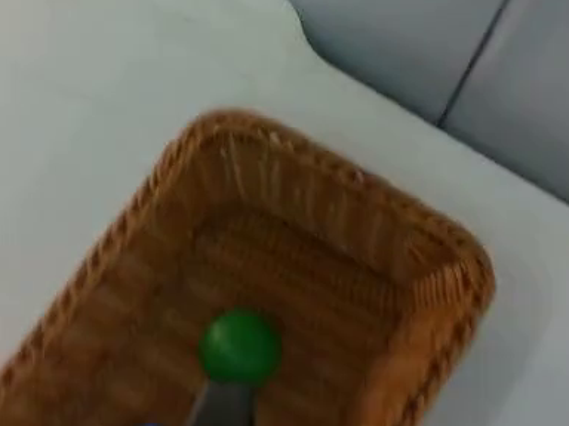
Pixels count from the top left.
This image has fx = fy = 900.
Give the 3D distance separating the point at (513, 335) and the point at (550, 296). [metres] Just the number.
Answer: 0.035
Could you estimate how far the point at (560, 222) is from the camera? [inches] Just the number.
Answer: 22.8
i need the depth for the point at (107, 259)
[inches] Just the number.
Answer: 18.6
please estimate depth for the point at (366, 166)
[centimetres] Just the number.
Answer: 58.1
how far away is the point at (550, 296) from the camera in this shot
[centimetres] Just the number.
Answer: 55.8
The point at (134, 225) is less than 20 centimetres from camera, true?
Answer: No
